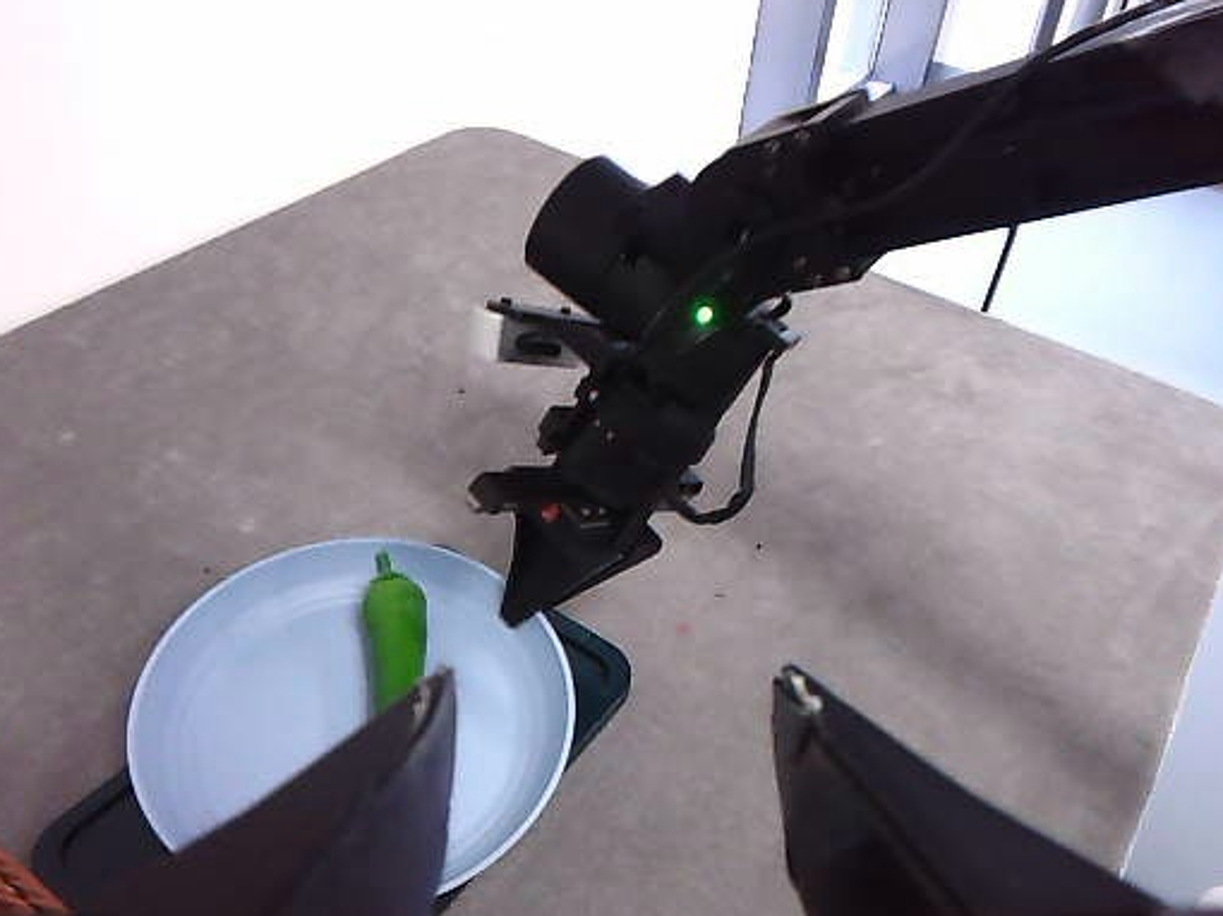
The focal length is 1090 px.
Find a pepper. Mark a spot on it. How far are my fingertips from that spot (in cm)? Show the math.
Where the fingertips would meet: at (616, 705), depth: about 13.3 cm
Pepper: at (396, 631), depth: about 55.9 cm
Ahead = object depth - fingertip depth = 55.9 - 13.3 = 42.6 cm
Right of the fingertips: about -11.3 cm
Down from the fingertips: about 4.8 cm
Straight-line distance = sqrt(ahead^2 + right^2 + down^2) = sqrt(42.6^2 + (-11.3)^2 + 4.8^2) = 44.3 cm
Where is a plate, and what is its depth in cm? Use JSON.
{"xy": [267, 727], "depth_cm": 54.6}
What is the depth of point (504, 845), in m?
0.487
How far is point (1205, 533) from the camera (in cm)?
73.0
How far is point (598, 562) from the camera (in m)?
0.502
